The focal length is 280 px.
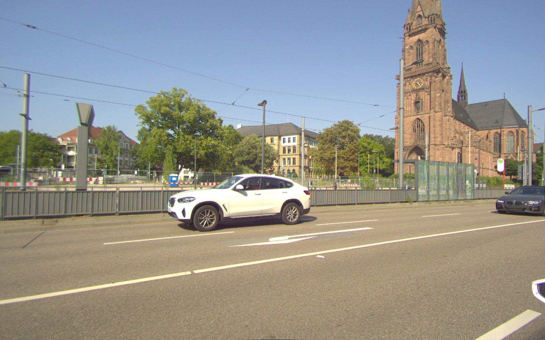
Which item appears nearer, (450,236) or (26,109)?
(450,236)

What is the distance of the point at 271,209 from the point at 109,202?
5.45m

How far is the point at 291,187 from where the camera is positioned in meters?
9.39

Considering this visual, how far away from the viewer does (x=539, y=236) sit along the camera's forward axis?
24.1 ft

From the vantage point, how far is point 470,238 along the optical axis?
6929 millimetres

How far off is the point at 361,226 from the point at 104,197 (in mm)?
8313

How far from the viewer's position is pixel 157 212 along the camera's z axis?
999cm

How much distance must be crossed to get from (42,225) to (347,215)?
10.2m

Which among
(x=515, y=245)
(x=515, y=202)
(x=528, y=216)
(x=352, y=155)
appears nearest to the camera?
(x=515, y=245)

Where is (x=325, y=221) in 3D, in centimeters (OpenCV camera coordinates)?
(171, 162, 948)

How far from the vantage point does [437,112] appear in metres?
78.5

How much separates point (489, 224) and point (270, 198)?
23.7ft

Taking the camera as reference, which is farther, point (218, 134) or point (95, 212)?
point (218, 134)

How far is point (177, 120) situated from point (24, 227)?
56.3 metres

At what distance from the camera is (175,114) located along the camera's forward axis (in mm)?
58378

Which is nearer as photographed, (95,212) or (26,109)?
(95,212)

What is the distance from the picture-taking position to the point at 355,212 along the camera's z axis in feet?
41.2

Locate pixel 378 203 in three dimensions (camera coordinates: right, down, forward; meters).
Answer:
(5.98, 1.73, 16.07)

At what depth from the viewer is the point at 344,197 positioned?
1488 cm

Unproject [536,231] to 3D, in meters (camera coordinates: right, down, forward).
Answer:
(7.64, 1.66, 8.16)

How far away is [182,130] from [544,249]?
6174 centimetres

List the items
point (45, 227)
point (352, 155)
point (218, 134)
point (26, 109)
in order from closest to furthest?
point (45, 227) < point (26, 109) < point (218, 134) < point (352, 155)

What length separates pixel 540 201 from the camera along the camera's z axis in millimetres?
13000
